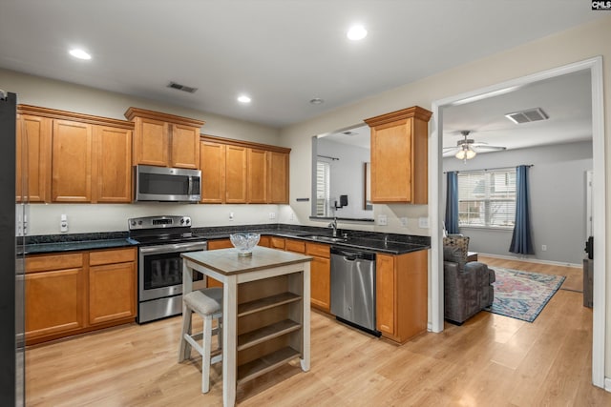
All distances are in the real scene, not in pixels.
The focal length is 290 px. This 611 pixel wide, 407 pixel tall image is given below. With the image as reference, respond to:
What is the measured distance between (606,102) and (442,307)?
2.29 metres

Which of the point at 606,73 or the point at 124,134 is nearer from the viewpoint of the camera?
the point at 606,73

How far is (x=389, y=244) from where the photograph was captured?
3348 millimetres

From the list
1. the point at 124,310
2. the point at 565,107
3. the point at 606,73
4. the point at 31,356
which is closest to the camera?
the point at 606,73

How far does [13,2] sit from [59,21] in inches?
10.2

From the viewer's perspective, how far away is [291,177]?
17.2 feet

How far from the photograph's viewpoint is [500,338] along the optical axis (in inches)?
118

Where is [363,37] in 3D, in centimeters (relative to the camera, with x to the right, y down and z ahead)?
(49, -142, 247)

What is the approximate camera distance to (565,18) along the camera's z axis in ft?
7.24

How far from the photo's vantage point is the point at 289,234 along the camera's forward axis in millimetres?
4367

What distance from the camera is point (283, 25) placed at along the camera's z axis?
2318 millimetres

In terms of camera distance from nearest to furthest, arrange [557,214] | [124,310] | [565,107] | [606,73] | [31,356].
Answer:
[606,73]
[31,356]
[124,310]
[565,107]
[557,214]

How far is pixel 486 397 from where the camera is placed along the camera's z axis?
6.78ft

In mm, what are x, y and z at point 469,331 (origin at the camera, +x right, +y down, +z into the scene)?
(1794, 1401, 3176)

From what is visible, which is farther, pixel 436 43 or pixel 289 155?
pixel 289 155

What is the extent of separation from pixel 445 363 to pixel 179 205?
3720mm

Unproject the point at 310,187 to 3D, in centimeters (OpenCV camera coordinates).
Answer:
(9, -27, 484)

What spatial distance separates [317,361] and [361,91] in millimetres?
3097

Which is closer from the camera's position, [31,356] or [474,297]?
[31,356]

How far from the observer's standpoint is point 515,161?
281 inches

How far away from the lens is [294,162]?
5160mm

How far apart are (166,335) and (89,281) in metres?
0.99

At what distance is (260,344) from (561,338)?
10.1ft
